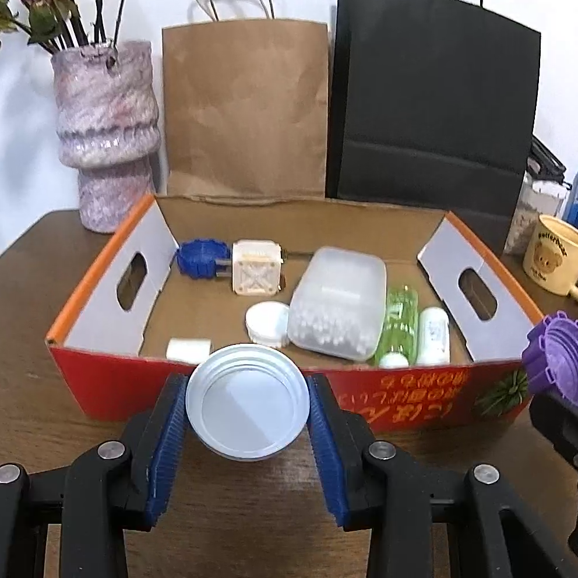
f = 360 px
**Tell me which of the blue notched lid near (197,258) and the white jar is more distant from the lens. Use a full sentence.**
Between the white jar and the blue notched lid near (197,258), the one that lies farther from the camera is the blue notched lid.

**Depth-wise, which is further back, the white bottle near (433,337) or the red cardboard box? Use a full sentence.**
Of the two, the white bottle near (433,337) and the red cardboard box, the farther is the white bottle.

**Camera-to-white round lid near (246,402) range? Use a full sentence.**
The photo places the white round lid near (246,402) at a depth of 11.2 centimetres.

**the cream cube or the brown paper bag near (245,105) nearer to camera
Use a full sentence.**
Depth-wise, of the cream cube and the brown paper bag near (245,105), the nearer is the cream cube.

**Before I do anything, I need to know how wide the white round lid near (246,402) is. Use a full sentence.**
The estimated width of the white round lid near (246,402) is 3.9 centimetres.

